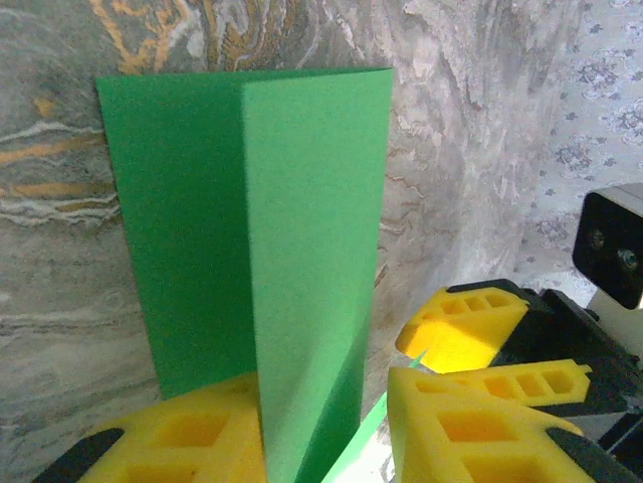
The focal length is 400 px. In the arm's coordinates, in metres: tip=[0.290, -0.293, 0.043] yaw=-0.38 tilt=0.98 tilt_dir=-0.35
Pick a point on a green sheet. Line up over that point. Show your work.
Green sheet: at (273, 309)
Spot straight below the gripper: (244, 346)
Offset right in the picture ≈ -0.017 m (measured parallel to the ground, though from here the point appears right of the landing spot)
Offset up in the picture ≈ 0.031 m
Picture right, in the arm's axes = (cos(yaw), sin(yaw)) = (cos(-0.38), sin(-0.38)) = (0.929, -0.371)
Picture up, in the arm's axes = (-sin(yaw), cos(yaw)) = (0.371, 0.929)
Move = offset right * picture right + offset up * picture up = -0.017 * (0.929, -0.371) + 0.031 * (0.371, 0.929) = (-0.004, 0.035) m
New position = tip + move = (0.290, -0.293) + (-0.004, 0.035) = (0.286, -0.258) m
Length of the move = sqrt((-0.004)^2 + 0.035^2) = 0.035 m
Lined up before moving (within 0.02 m)? 0.035 >= 0.02, so no
